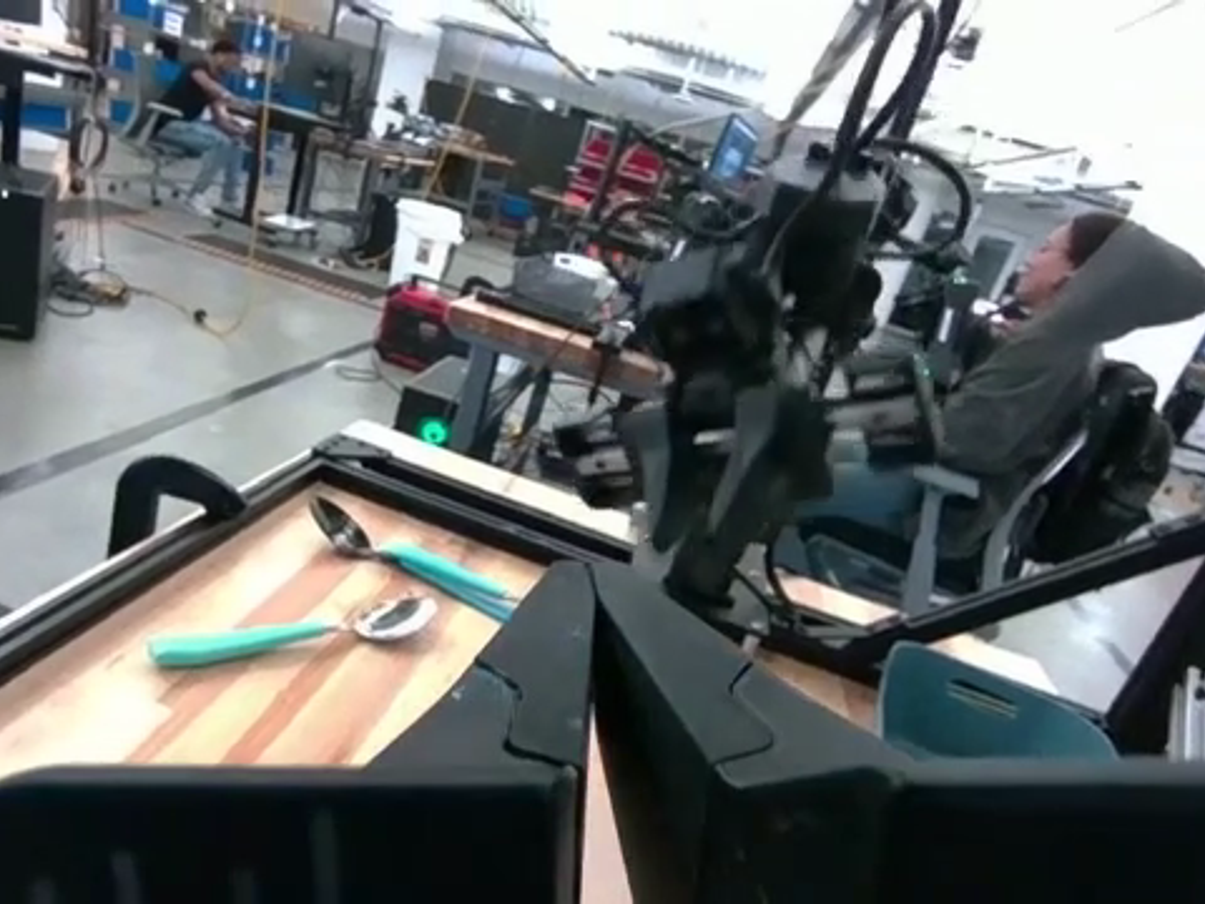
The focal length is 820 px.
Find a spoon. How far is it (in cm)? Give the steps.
Position in the image: (392, 618)
Opposite edges: (155, 660), (432, 613)
Size in pixels = sqrt((432 - 155)**2 + (660 - 613)**2) = 281 px
Physical size ~ 19.0 cm
Distance from the camera = focal length * physical size / size in pixels = 820 * 19.0 / 281 = 55.4 cm
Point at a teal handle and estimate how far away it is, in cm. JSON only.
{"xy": [192, 651], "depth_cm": 48.7}
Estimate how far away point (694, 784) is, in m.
0.064
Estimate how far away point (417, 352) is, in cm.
380.8
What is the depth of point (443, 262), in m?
4.787
